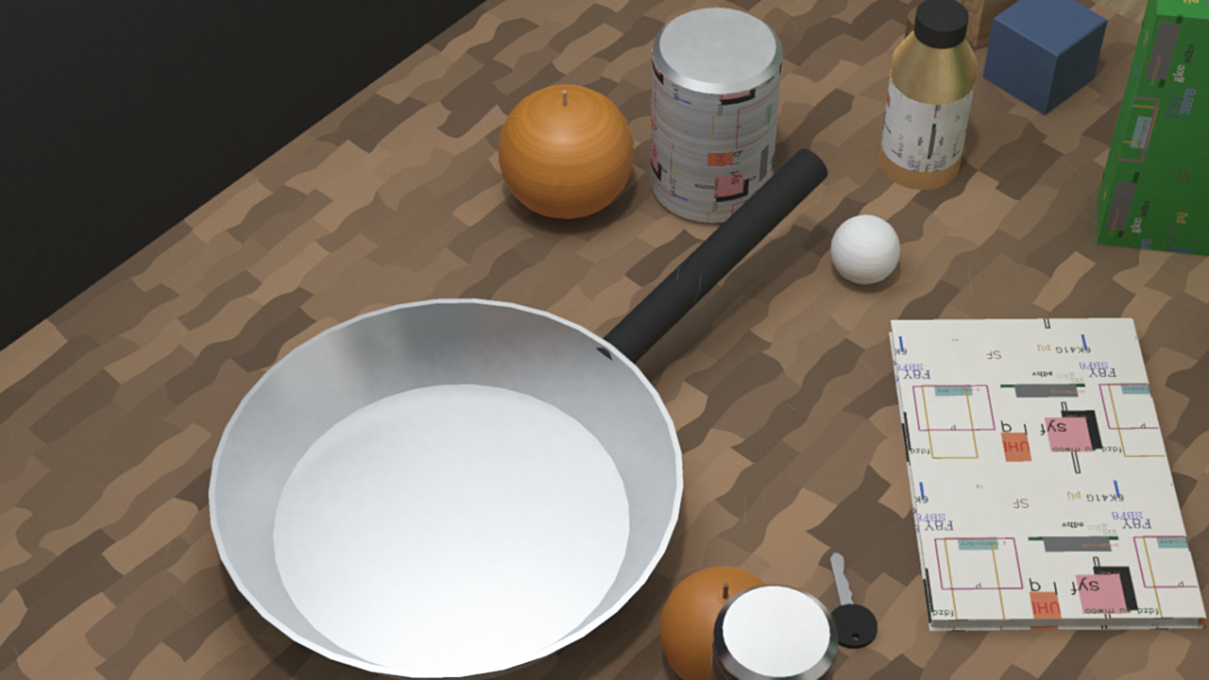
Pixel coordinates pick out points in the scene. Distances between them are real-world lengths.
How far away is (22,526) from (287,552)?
0.471ft

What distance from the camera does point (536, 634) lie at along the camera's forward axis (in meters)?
0.99

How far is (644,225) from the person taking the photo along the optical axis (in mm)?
1181

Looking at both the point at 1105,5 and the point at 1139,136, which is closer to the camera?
the point at 1139,136

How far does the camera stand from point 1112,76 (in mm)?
1267

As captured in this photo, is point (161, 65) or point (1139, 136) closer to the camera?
point (1139, 136)

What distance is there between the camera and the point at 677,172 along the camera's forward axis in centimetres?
115.5

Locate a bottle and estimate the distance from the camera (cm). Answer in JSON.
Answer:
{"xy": [928, 98], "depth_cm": 114.5}

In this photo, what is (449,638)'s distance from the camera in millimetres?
986

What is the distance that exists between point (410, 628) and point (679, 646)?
0.467 feet

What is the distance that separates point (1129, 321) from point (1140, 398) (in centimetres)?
5.6

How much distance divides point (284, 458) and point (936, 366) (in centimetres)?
35.9

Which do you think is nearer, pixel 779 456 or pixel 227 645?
pixel 227 645

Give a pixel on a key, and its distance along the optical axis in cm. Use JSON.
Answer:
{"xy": [850, 612], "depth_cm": 99.6}

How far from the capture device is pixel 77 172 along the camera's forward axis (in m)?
1.20

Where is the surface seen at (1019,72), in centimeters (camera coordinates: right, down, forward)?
(26.0, -16.8, 123.8)

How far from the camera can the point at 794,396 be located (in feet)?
3.59

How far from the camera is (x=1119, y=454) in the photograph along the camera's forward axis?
1052mm

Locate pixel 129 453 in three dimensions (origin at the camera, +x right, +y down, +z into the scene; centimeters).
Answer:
(-25.7, 6.2, 107.0)
